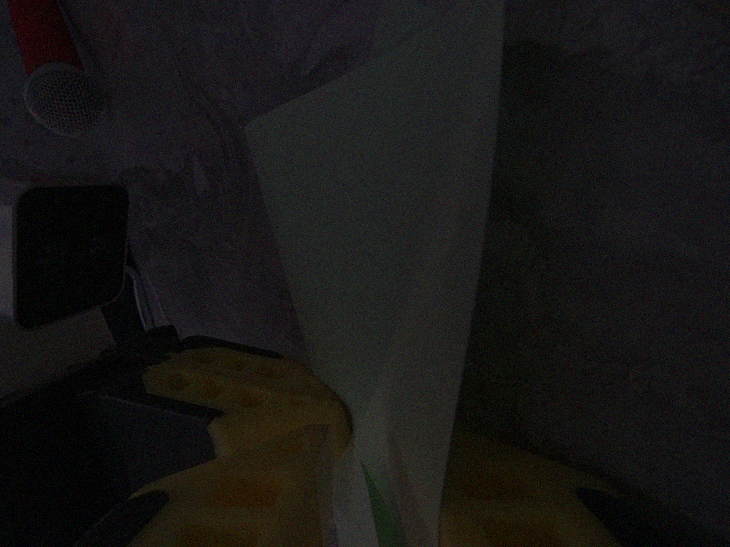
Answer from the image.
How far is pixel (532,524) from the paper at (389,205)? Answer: From pixel (532,524) to the paper at (389,205) it is 59 millimeters.
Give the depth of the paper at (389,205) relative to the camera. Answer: The paper at (389,205) sits 90 millimeters from the camera.
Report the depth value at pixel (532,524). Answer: The estimated depth of pixel (532,524) from the camera is 58 millimeters.
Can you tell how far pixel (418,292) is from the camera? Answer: Pixel (418,292) sits 90 millimeters from the camera.
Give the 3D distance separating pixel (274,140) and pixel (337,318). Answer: The estimated distance from pixel (337,318) to pixel (274,140) is 53 millimeters.
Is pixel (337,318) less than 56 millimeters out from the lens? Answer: No.
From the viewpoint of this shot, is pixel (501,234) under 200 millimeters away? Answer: Yes.
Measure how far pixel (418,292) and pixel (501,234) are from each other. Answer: The direct distance between pixel (418,292) and pixel (501,234) works out to 22 millimeters.
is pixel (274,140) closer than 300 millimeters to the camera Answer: Yes.
